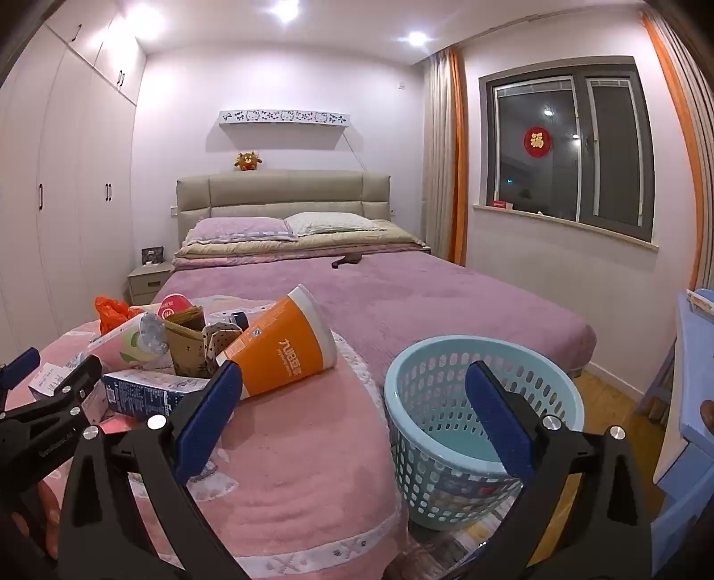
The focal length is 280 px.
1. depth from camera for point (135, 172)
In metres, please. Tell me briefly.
1.62 metres, roughly.
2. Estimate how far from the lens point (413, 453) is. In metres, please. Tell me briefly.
Close to 0.26 metres.
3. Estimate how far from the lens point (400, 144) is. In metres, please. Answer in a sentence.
Its depth is about 2.50 metres.
